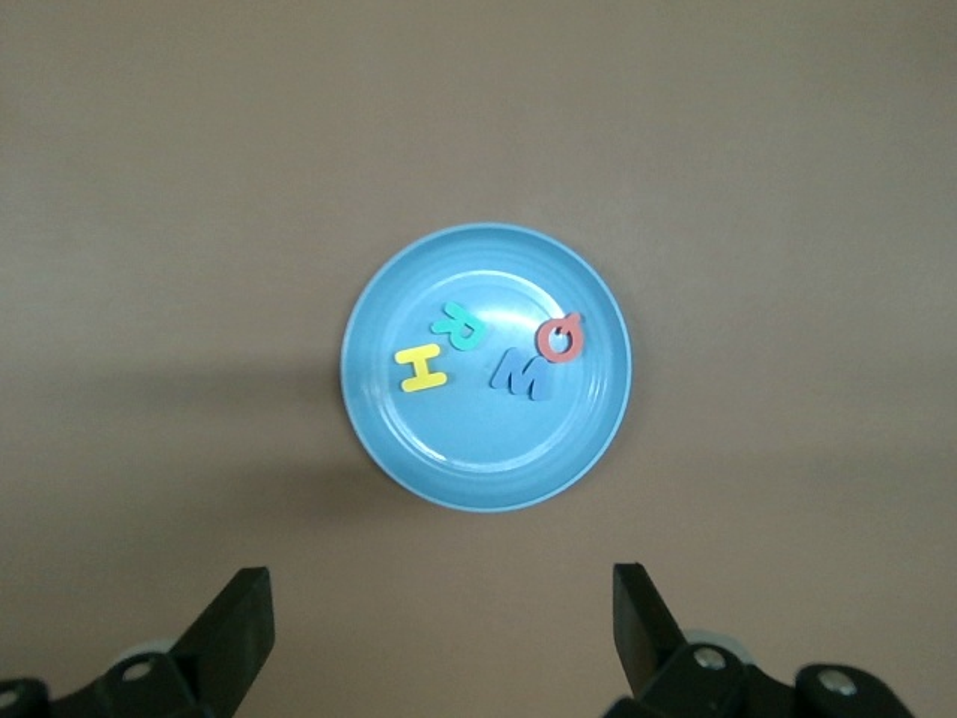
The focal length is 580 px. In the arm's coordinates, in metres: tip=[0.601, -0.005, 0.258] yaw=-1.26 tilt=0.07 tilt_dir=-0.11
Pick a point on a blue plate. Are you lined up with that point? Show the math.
Blue plate: pixel (486, 404)
Spot straight below the gripper: (453, 426)
Offset right in the picture ≈ 0.025 m
Offset up in the picture ≈ 0.015 m
Picture right, in the arm's axes = (cos(yaw), sin(yaw)) = (cos(-1.26), sin(-1.26)) = (0.306, -0.952)
Picture up, in the arm's axes = (-sin(yaw), cos(yaw)) = (0.952, 0.306)
Move = offset right × picture right + offset up × picture up = 0.025 × (0.306, -0.952) + 0.015 × (0.952, 0.306) = (0.022, -0.019) m
Target = tip + move = (0.601, -0.005) + (0.022, -0.019) = (0.623, -0.024) m
Length of the move = √(0.022² + (-0.019)²) = 0.029 m
Lined up (within 0.02 m)? 0.029 ≥ 0.02, so no
